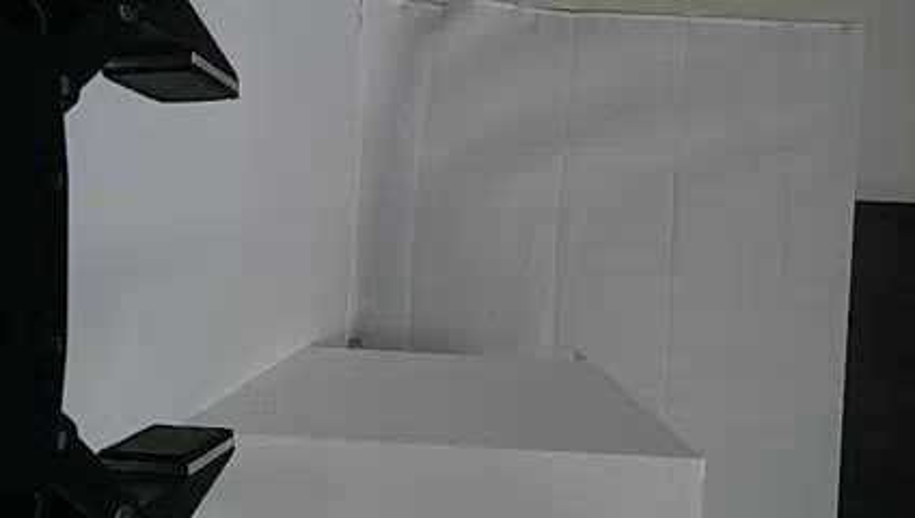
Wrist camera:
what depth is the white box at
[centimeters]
36.4
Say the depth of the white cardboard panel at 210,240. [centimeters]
40.0
